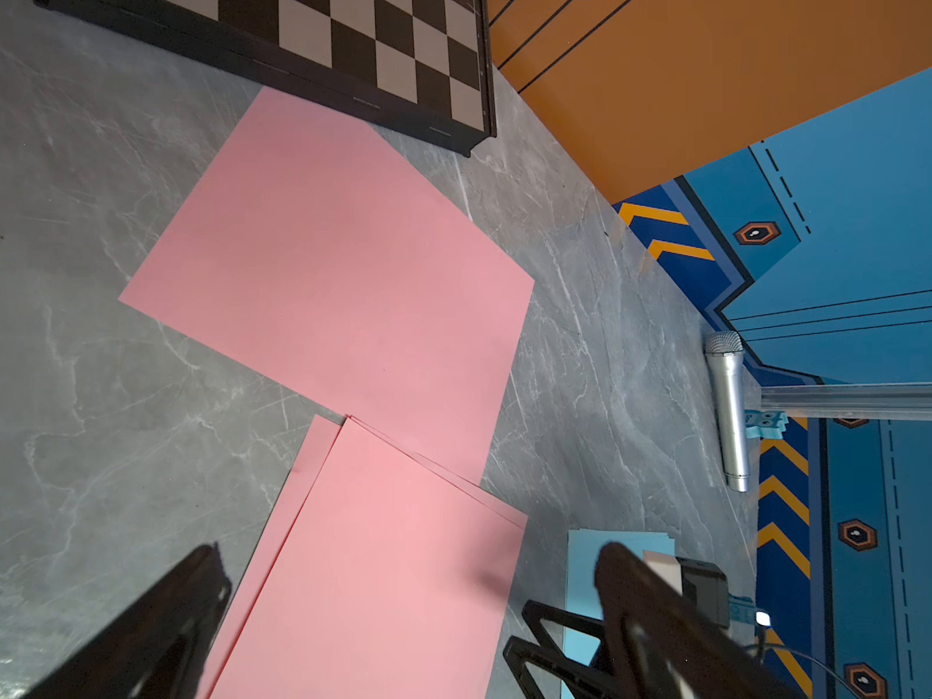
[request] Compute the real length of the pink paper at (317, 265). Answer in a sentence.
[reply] I'd guess 0.293 metres.
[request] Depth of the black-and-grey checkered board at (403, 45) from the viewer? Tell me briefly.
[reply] 0.305 metres.
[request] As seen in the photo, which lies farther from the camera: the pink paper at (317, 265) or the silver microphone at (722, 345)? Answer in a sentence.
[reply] My answer is the silver microphone.
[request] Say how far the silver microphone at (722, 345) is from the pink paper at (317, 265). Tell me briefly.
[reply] Estimated: 0.641 metres.
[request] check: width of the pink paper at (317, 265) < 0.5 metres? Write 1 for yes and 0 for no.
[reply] 1
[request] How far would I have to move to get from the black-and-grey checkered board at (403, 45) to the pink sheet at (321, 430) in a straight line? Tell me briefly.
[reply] 0.283 metres
